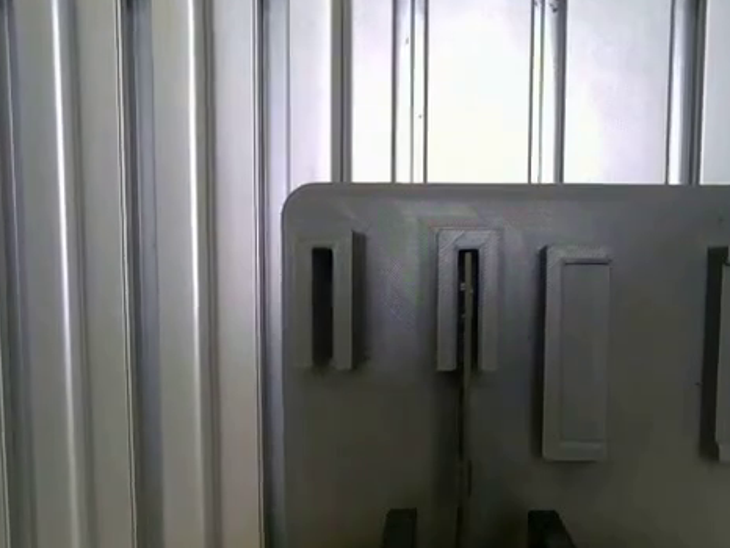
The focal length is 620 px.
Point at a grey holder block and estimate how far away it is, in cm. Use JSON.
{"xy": [575, 324], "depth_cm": 16.5}
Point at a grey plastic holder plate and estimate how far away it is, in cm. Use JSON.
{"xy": [666, 328], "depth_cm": 17.2}
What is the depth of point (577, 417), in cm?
16.7
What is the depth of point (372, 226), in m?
0.173
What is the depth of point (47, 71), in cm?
18.0
